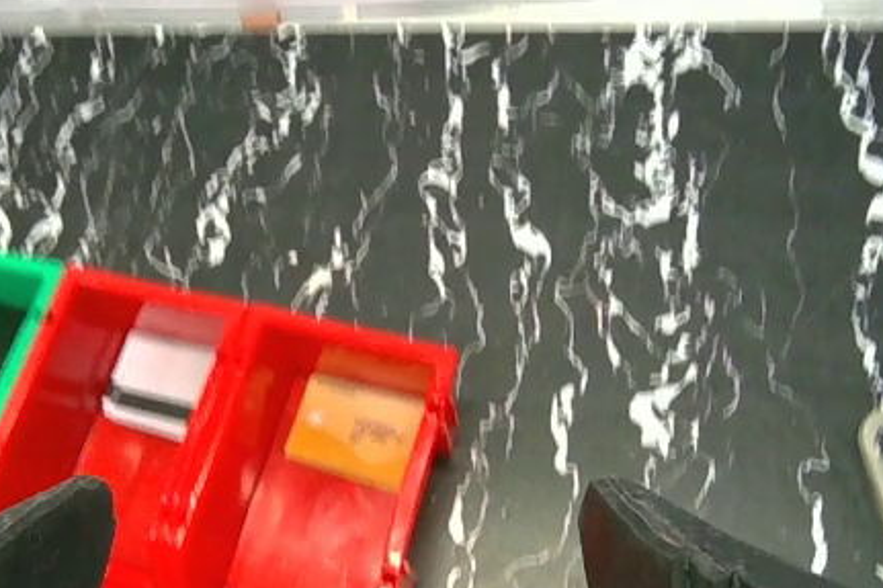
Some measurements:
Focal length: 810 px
Which way, right or left in the camera's view, would the silver-white card seen at <158, 375> move if kicked on the side turned away from the orange-gold card seen at <365, 437>?
=> Right.
Listing the silver-white card seen at <158, 375> and the orange-gold card seen at <365, 437> by position from left to right, someone accidentally reversed the order. Which ended up first, the silver-white card seen at <158, 375> or the orange-gold card seen at <365, 437>?
=> The orange-gold card.
